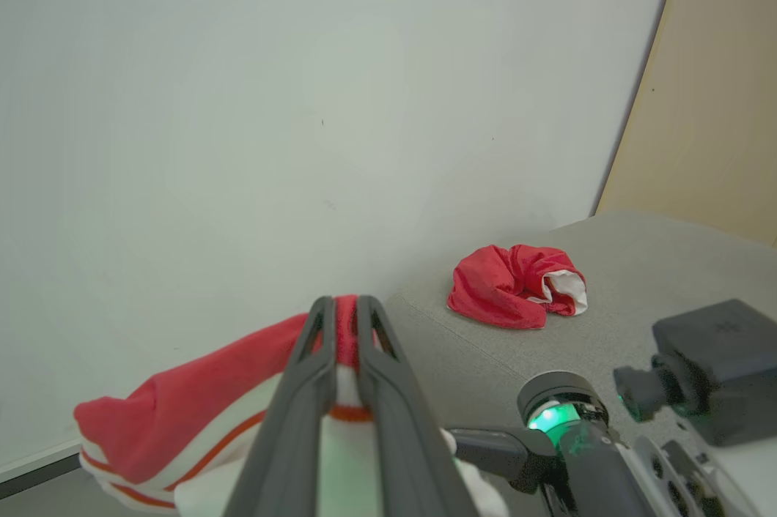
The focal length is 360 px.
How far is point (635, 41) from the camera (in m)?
1.199
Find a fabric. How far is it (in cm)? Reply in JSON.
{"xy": [522, 283], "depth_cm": 55.0}
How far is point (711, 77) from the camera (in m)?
0.983
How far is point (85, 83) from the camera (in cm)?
46.1
